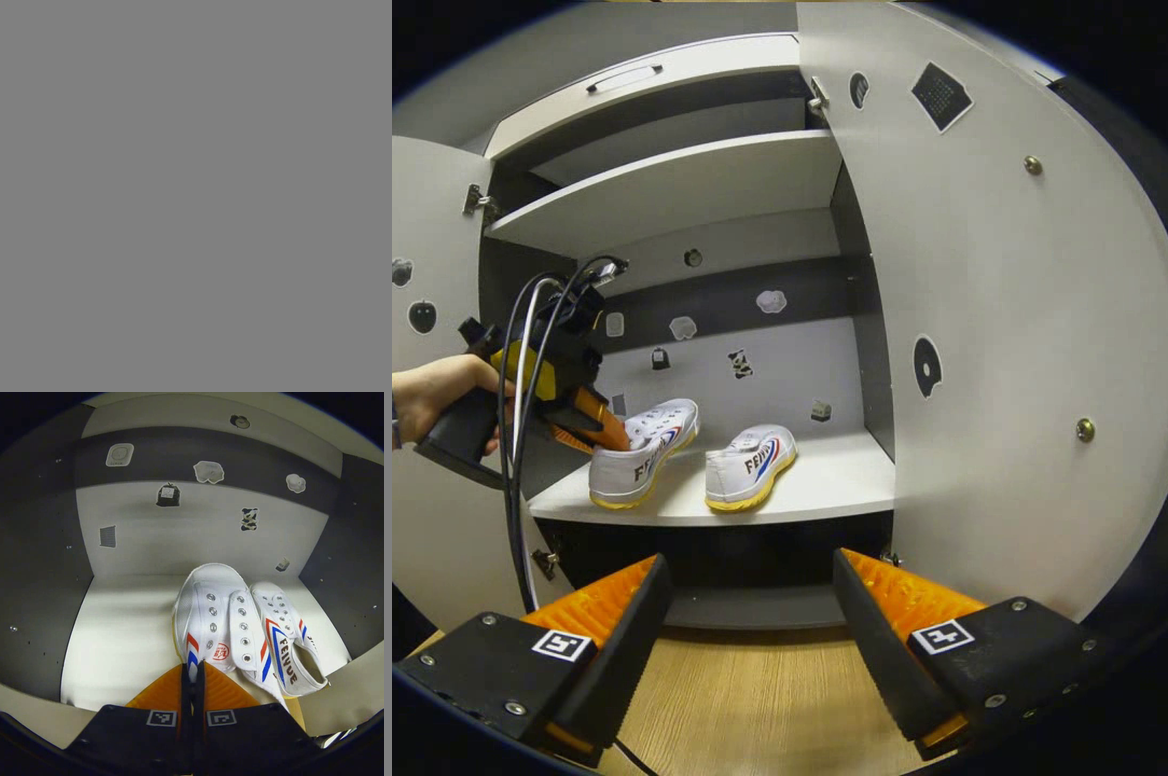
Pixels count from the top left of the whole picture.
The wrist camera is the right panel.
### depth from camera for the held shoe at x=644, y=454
roughly 34 cm

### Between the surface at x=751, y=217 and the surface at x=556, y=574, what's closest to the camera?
the surface at x=556, y=574

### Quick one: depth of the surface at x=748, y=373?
roughly 61 cm

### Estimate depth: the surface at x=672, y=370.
roughly 60 cm

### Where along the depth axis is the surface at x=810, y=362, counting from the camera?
roughly 60 cm

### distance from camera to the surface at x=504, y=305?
roughly 36 cm

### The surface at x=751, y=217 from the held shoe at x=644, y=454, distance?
roughly 49 cm

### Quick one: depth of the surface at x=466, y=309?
roughly 27 cm

